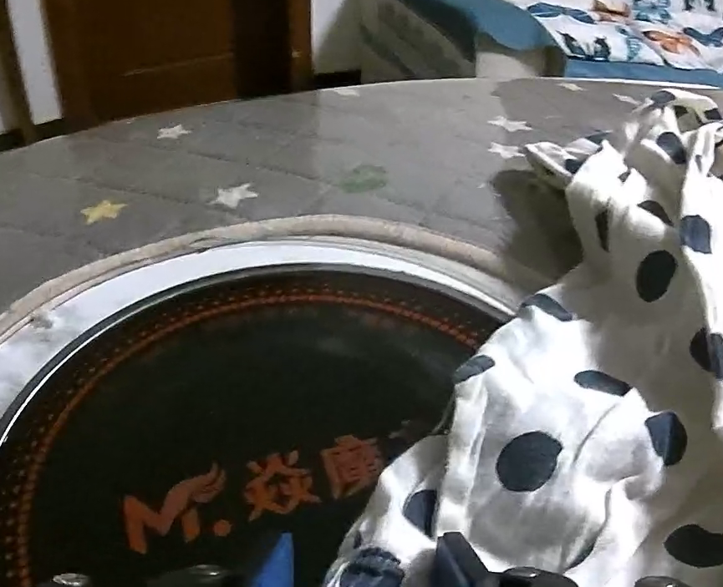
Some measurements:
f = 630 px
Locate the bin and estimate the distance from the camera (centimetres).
I can't see the bin here.
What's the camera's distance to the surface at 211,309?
26.5 cm.
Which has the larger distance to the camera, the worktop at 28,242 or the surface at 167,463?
The worktop at 28,242.
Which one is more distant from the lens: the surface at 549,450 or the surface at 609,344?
The surface at 609,344.
